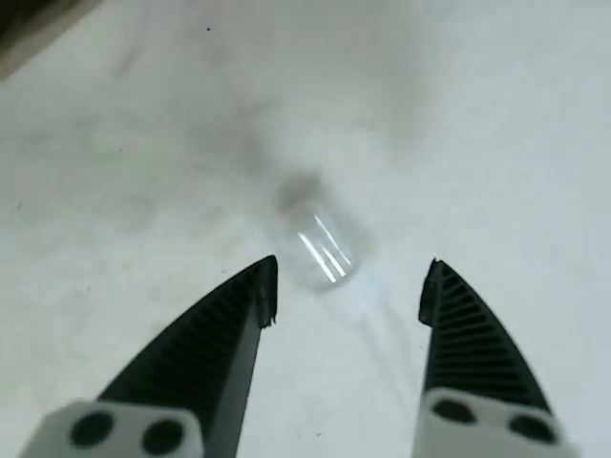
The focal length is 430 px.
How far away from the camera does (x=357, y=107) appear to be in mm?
141

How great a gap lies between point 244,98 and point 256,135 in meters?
0.01

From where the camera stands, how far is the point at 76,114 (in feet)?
0.42

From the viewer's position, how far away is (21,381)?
0.522ft

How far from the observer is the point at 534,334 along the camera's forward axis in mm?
189

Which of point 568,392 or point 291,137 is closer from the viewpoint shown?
point 291,137

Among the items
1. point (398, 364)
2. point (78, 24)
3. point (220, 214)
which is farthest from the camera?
point (398, 364)

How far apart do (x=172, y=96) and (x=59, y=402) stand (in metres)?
0.12

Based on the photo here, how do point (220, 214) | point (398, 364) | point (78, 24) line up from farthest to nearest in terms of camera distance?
point (398, 364)
point (220, 214)
point (78, 24)

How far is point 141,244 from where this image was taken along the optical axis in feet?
0.48

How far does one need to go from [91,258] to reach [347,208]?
8.9 centimetres

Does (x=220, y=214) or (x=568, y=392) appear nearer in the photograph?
(x=220, y=214)

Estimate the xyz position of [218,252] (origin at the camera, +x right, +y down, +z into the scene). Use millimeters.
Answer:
(-34, 8, 152)

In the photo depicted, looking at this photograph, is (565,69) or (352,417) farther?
(352,417)

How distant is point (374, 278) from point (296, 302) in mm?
32

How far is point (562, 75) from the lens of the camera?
0.489ft

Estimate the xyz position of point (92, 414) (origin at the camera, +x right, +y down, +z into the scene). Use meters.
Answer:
(-0.039, 0.032, 0.075)

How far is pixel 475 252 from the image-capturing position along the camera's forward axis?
169 millimetres

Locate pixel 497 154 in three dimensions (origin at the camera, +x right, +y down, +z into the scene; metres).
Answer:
(0.066, -0.027, 0.155)

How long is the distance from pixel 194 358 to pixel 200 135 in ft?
0.23

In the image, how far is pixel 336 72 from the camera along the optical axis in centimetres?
13.6

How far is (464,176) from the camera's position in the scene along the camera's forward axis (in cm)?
15.6

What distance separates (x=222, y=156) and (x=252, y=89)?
0.02m
